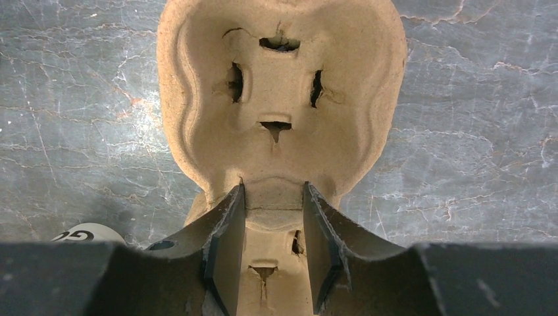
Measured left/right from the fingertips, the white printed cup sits 15.6 centimeters left.
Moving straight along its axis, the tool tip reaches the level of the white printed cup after 2.0 centimeters.
